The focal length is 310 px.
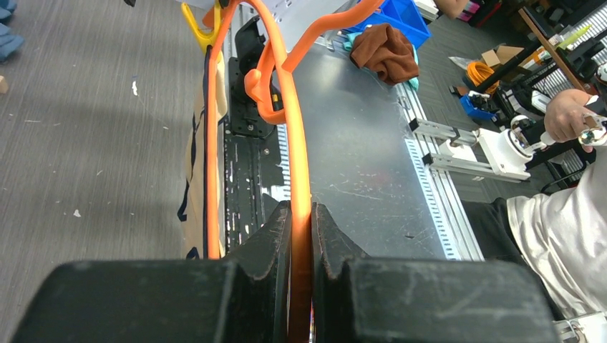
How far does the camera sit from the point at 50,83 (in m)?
0.46

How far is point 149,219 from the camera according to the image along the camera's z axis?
16.99 inches

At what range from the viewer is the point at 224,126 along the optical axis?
571mm

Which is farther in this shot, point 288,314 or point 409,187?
point 409,187

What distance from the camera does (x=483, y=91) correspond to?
3.08 meters

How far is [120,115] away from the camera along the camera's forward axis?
489 millimetres

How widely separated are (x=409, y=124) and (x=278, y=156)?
1.428 feet

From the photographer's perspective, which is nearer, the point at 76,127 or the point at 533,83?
the point at 76,127

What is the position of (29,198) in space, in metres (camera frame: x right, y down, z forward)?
(-0.341, 0.031, 0.381)

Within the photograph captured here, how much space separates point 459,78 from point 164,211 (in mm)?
3425

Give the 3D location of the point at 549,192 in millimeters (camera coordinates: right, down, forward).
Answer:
(2323, 181, 2888)

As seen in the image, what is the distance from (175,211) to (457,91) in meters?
3.12

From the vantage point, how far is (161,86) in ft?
1.81

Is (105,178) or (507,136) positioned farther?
(507,136)

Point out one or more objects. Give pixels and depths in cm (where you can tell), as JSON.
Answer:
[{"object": "grey wood-grain worktop", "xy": [85, 143], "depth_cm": 44.3}, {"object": "crumpled brown cloth", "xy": [386, 50], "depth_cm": 83.5}, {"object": "scuffed grey metal plate", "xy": [358, 157], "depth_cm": 68.5}, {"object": "orange plastic hanger", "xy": [296, 143]}, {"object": "yellow clip", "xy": [204, 38]}]

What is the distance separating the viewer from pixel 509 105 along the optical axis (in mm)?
3292

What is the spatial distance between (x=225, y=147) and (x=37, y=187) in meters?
0.26

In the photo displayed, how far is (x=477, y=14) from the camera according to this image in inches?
162.61
